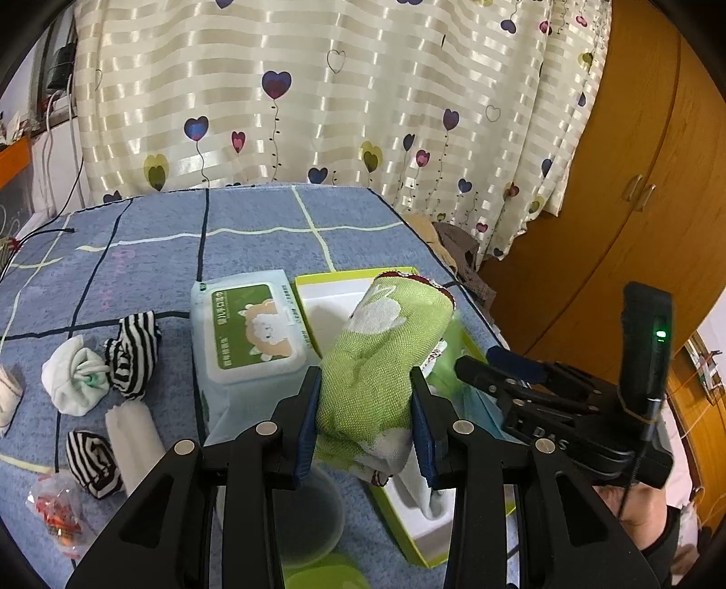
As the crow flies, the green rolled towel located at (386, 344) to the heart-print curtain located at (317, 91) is 54 centimeters.
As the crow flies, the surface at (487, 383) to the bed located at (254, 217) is 39 centimeters.
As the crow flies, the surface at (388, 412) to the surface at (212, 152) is 54 centimeters.
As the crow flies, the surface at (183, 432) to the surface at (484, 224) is 96 centimeters.
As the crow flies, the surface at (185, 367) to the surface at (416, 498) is 22 centimeters.
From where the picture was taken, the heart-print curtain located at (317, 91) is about 42 centimeters away.
